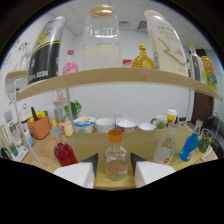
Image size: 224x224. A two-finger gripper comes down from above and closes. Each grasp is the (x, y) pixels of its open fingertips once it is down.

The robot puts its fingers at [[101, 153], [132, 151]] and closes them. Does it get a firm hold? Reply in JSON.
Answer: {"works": true}

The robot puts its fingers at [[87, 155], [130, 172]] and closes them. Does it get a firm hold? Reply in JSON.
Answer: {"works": false, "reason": "misses"}

